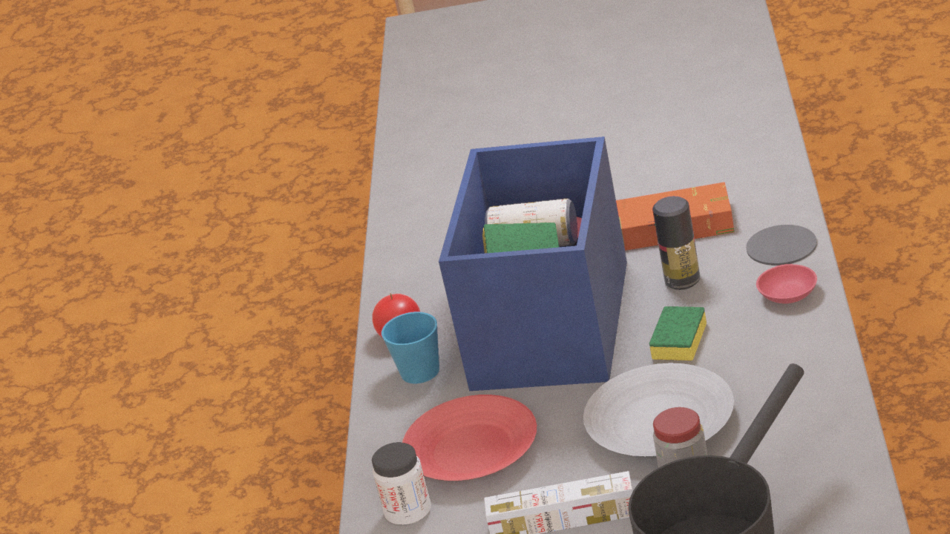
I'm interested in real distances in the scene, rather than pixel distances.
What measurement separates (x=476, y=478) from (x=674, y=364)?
32.1cm

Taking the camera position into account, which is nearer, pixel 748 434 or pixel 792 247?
pixel 748 434

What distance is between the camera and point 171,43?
5772 millimetres

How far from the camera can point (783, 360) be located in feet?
9.21

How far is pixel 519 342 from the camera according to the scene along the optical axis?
9.274ft

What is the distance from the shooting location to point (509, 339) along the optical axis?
2826 millimetres

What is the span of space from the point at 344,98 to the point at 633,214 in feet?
7.43

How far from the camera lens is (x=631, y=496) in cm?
247.7

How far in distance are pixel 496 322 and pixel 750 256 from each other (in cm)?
44.6

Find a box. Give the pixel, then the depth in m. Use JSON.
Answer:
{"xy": [560, 506], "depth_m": 2.576}

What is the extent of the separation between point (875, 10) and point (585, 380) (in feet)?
8.41

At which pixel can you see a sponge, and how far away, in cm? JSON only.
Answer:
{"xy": [677, 333], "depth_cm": 285.9}

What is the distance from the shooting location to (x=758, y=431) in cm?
252.4

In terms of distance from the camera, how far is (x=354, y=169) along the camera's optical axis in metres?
4.95

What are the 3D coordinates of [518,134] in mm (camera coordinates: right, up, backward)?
(74, 225, -3485)

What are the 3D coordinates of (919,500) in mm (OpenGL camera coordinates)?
(774, -407, -3568)

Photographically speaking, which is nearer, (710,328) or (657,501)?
(657,501)

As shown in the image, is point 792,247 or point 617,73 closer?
point 792,247

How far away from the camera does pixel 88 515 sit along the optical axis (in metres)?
3.99
